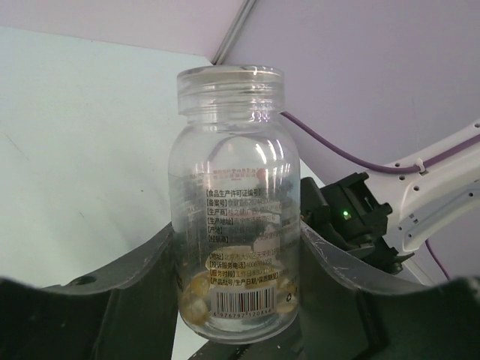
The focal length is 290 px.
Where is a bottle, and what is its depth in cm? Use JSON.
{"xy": [232, 195], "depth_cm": 9.8}
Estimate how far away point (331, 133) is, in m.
0.862
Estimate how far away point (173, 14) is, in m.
0.788
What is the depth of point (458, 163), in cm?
30.8
